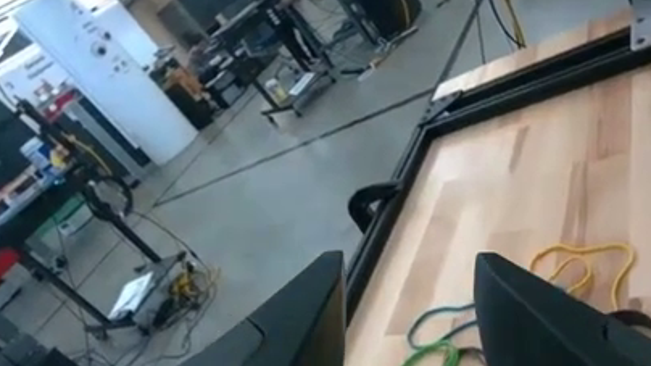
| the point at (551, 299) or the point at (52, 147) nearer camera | the point at (551, 299) |
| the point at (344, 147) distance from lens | 12 feet |
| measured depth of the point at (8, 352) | 8 feet |
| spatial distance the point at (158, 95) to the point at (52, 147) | 9 feet |
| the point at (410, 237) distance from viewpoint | 2 feet |
